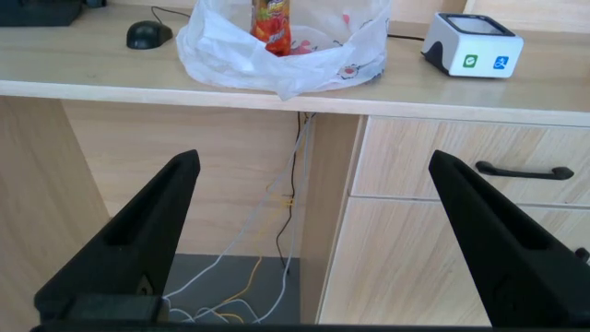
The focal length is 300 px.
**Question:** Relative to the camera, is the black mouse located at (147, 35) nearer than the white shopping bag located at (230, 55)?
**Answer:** no

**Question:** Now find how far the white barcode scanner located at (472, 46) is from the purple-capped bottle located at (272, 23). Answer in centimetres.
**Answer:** 29 cm

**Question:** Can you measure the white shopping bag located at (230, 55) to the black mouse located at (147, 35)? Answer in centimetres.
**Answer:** 28 cm

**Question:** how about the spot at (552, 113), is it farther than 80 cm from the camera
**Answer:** no

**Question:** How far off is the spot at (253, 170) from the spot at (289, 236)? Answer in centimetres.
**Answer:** 36 cm

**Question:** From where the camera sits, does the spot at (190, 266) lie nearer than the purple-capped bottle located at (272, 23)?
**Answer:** no

